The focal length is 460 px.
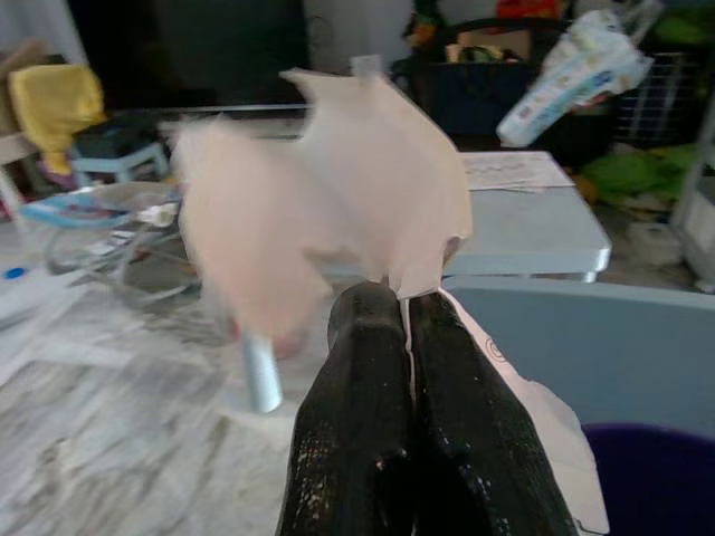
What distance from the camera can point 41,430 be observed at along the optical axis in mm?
1083

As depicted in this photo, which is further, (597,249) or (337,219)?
(597,249)

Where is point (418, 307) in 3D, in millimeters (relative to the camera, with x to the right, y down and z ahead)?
(11, 7, 86)

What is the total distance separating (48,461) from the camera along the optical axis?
1014 millimetres

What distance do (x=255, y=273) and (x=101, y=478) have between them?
1101mm

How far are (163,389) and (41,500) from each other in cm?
32.0

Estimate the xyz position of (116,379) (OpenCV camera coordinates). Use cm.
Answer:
(-64.2, 29.3, 120.3)

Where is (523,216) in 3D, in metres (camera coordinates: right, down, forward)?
(0.327, -0.105, 0.897)

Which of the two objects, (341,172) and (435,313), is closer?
(435,313)

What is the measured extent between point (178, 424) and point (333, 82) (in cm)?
111.5

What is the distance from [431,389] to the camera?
0.210 ft

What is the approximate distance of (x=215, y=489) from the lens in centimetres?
93.5

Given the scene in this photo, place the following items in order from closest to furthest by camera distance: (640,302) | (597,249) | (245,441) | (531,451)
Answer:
(531,451) → (640,302) → (597,249) → (245,441)

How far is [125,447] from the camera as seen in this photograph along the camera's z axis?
1.03 metres

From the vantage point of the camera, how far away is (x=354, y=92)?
12.3 cm

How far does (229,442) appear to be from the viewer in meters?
1.02

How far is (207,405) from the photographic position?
1.11 m

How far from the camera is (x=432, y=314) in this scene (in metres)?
0.08

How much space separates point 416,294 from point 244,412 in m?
1.09

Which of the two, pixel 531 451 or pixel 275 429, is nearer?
pixel 531 451

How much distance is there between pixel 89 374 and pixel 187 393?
303 millimetres

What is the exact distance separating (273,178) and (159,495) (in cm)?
102.4

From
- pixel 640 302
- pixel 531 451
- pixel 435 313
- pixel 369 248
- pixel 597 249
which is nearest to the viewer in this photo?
pixel 531 451
